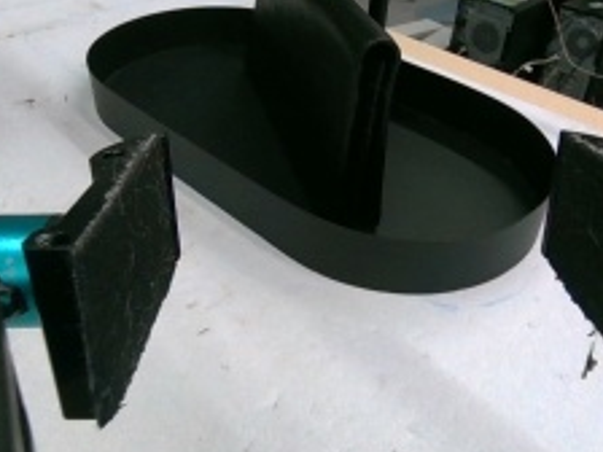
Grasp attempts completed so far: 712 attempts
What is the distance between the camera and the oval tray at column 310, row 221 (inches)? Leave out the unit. 9.4
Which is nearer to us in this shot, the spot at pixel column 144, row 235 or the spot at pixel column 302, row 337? spot at pixel column 144, row 235
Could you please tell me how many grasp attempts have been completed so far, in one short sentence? So far, 712 grasp attempts have been completed.
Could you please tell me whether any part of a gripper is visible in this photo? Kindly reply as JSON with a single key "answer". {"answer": "yes"}
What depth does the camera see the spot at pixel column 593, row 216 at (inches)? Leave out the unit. 3.8
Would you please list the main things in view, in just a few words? Oval tray, folded dark item, gripper fingers, pale tabletop
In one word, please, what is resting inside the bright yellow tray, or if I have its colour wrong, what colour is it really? Black
